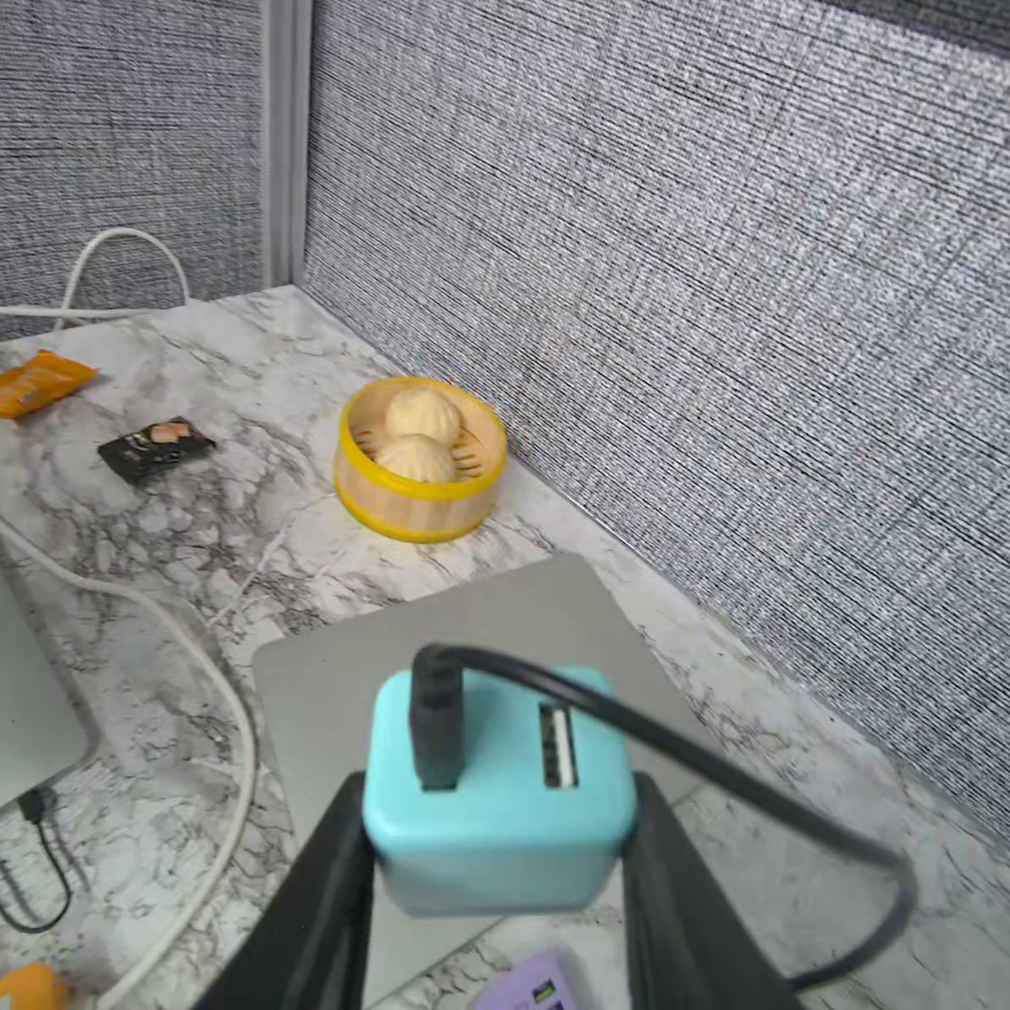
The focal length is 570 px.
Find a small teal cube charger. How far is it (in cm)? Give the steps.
Pixel: (506, 843)
Edge pixels: (364, 795), (634, 788)
Apparent size = √((634 − 364)² + (795 − 788)²) = 270 px
True size ≈ 4.0 cm
Distance = focal length × true size / apparent size = 570 × 4.0 / 270 = 8.4 cm
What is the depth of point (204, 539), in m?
0.475
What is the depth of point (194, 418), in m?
0.572
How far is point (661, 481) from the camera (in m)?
0.568
